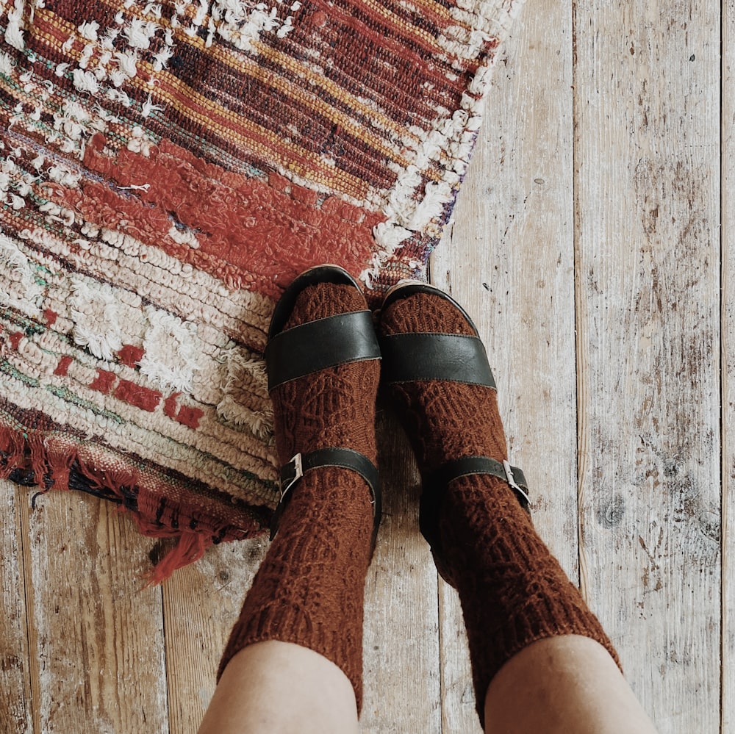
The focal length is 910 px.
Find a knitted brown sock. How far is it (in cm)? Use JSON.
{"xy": [483, 513], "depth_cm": 72.4}
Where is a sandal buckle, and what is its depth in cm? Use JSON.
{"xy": [291, 474], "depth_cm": 74.9}
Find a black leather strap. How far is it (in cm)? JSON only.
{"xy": [320, 346], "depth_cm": 78.2}
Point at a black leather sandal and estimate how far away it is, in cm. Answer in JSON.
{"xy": [316, 358], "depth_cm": 78.3}
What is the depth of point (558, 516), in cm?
82.7
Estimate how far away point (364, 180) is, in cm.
79.5
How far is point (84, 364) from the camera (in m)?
0.79
